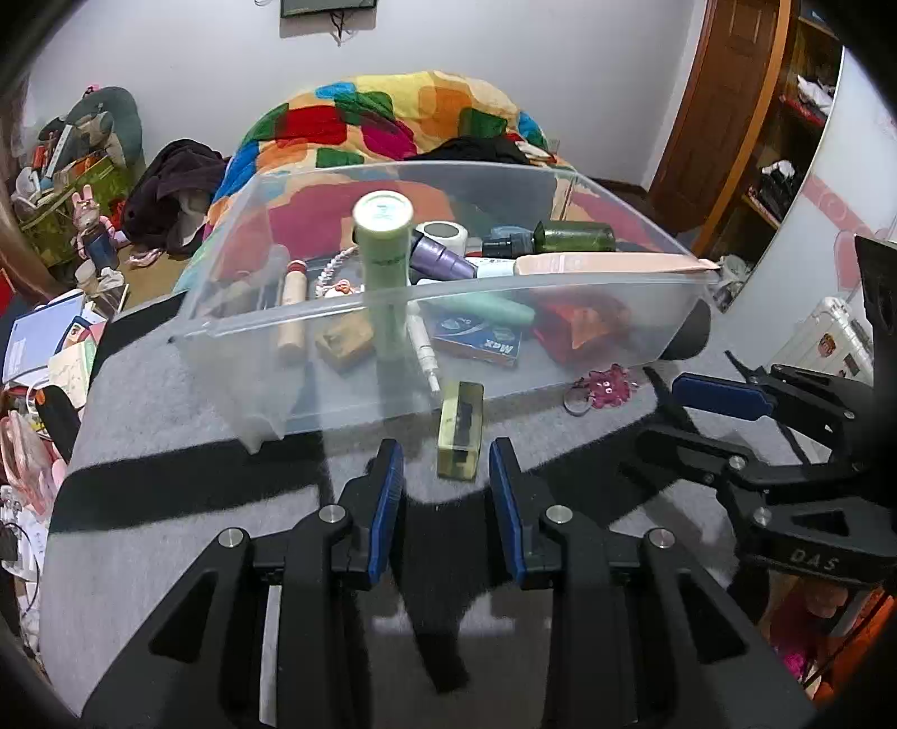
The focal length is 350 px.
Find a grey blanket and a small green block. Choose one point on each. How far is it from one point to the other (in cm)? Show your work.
Grey blanket: pixel (167, 477), depth ≈ 11.7 cm
Small green block: pixel (461, 429), depth ≈ 13.2 cm
Gap in the image plane ≈ 14.2 cm
Depth gap = 13.2 − 11.7 = 1.5 cm
Total distance = √(gap in the image plane² + depth gap²) = √(14.2² + 1.5²) = 14.3 cm
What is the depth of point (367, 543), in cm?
7.1
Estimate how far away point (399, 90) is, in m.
0.630
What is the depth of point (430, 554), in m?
0.117
